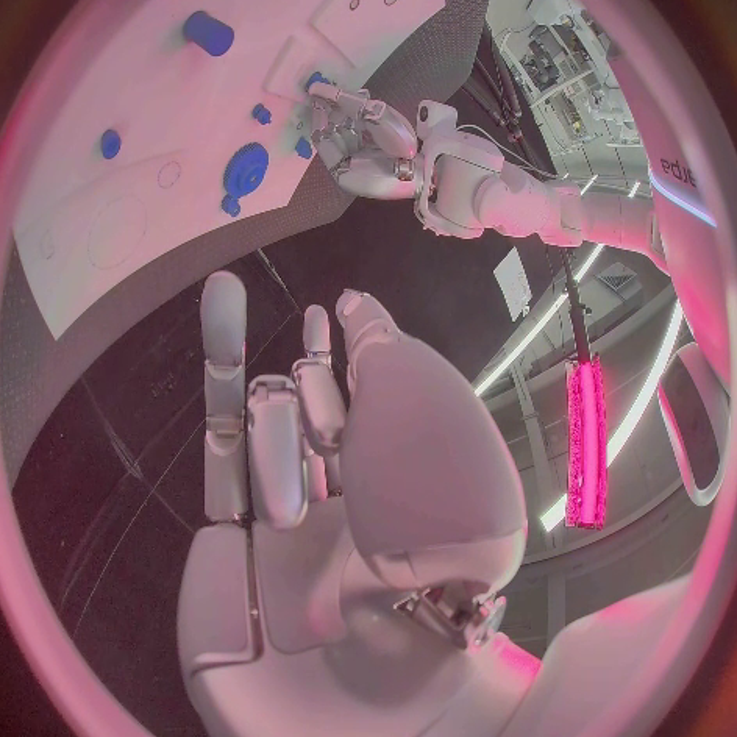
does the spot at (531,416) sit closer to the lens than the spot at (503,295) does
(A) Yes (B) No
B
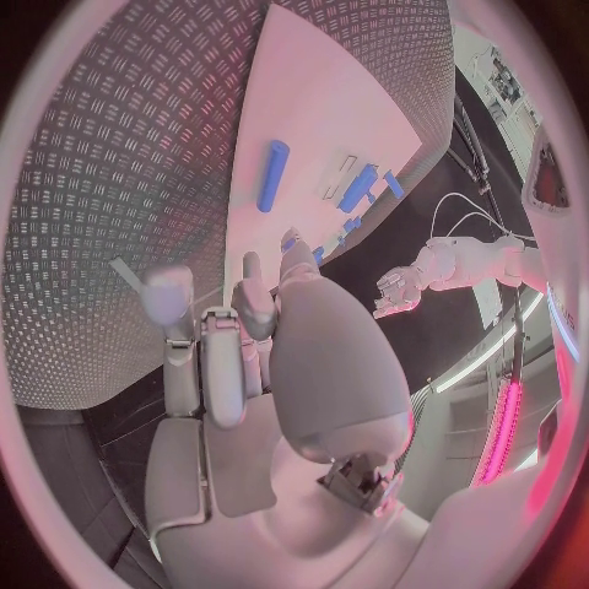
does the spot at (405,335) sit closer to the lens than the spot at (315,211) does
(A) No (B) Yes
A
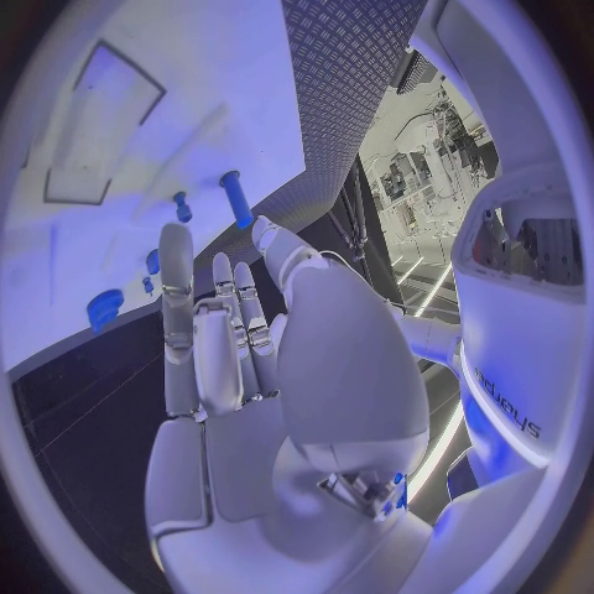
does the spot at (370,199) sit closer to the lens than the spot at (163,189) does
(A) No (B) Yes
A
